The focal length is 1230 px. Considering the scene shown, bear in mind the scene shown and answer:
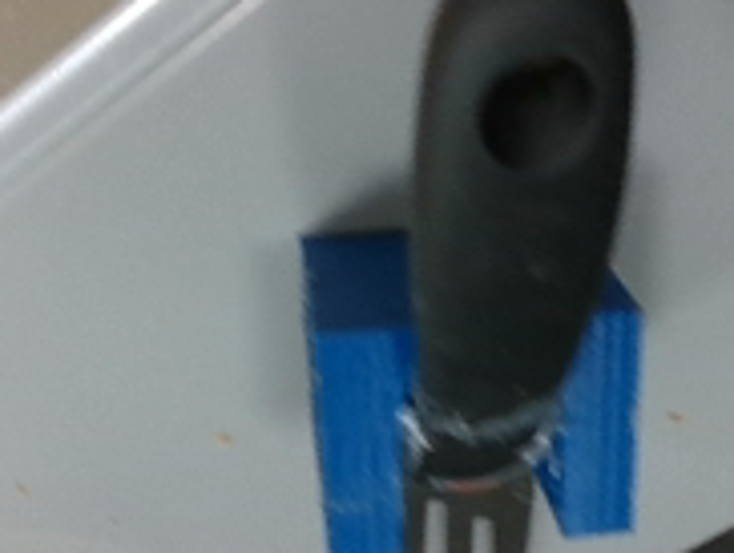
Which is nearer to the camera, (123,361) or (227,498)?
(123,361)

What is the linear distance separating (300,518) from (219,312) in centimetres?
6.0

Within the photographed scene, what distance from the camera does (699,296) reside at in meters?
0.235

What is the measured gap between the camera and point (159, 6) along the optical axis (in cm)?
18.7

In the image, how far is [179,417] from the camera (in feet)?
0.781

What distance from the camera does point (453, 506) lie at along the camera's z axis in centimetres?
26.1

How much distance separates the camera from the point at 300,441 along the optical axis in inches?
9.70

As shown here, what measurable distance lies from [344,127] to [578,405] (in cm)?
5.9

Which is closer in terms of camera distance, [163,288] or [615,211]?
[615,211]

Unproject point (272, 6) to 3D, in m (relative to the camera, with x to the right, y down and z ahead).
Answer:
(-0.014, -0.041, 0.187)

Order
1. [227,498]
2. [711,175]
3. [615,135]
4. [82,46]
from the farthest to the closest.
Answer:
[227,498], [711,175], [82,46], [615,135]

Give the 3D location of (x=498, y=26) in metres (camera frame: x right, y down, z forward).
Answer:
(0.013, -0.025, 0.123)

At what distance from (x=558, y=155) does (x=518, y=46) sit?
0.048ft

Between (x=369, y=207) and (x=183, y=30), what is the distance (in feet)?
0.145

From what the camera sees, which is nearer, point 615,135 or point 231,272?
point 615,135

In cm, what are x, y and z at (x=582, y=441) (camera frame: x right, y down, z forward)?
(3.4, 2.6, 19.1)

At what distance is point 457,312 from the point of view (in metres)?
0.151

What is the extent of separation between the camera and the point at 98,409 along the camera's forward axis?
9.23 inches

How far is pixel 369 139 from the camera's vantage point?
20.4 centimetres

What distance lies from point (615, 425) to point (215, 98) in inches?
3.18

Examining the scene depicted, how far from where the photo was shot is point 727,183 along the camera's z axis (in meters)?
0.219

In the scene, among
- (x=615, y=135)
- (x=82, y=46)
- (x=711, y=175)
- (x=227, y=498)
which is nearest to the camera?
(x=615, y=135)

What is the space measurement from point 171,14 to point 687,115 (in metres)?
0.087
